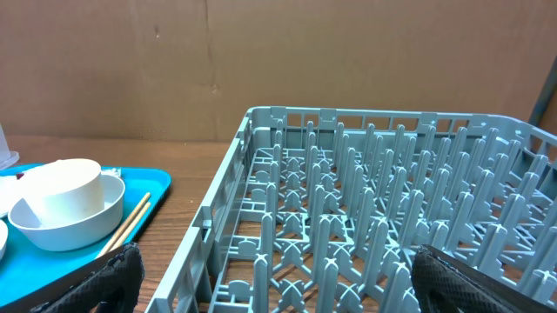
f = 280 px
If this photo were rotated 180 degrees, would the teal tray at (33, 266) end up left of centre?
no
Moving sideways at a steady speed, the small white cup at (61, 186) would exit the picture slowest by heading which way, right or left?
right
